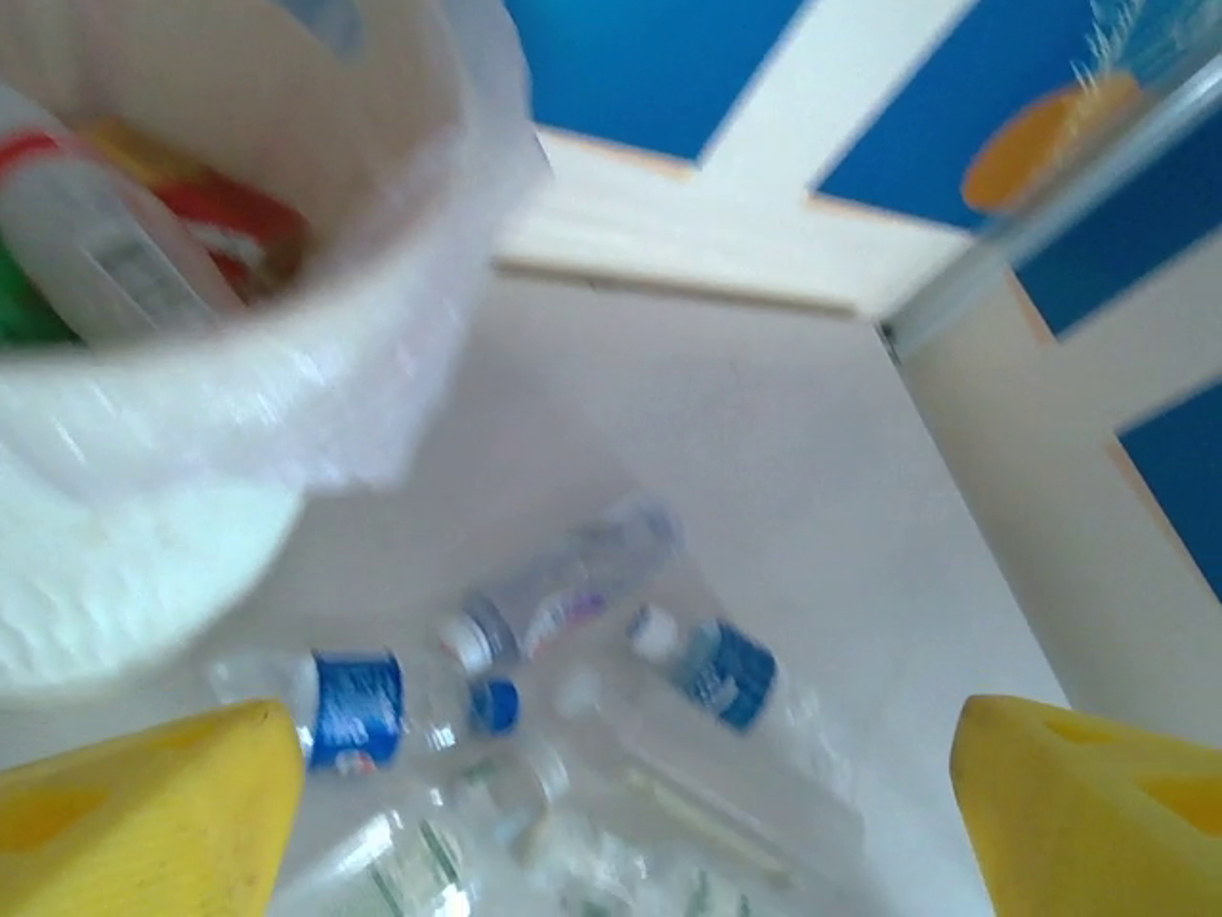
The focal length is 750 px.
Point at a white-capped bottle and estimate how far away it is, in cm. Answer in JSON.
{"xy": [111, 258], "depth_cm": 25.7}
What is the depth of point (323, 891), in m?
0.32
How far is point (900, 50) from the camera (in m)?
0.56
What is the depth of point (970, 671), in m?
0.65
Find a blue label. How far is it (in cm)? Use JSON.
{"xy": [358, 726], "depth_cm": 35.6}
